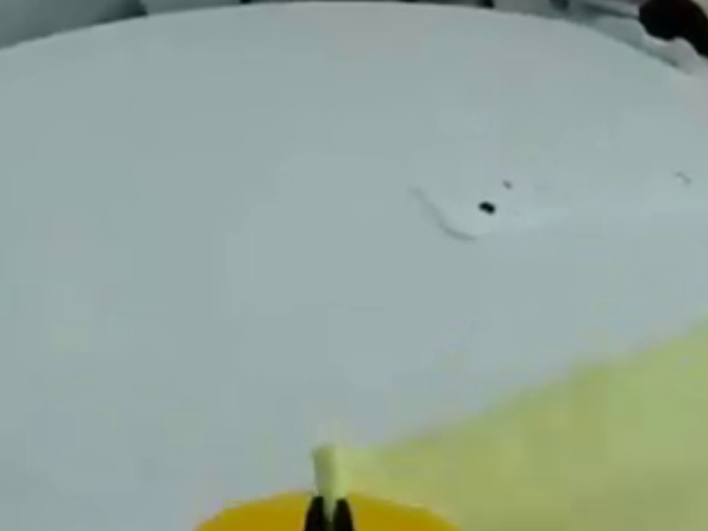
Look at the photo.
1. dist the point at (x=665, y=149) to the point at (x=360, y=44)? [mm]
~342 mm
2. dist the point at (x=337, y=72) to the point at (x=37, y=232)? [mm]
~306 mm
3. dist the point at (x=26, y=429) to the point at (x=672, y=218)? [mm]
~392 mm
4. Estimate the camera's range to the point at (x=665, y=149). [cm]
That's 38.6 cm.
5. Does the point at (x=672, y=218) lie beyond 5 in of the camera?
Yes
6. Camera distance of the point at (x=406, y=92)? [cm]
It's about 40.2 cm away.
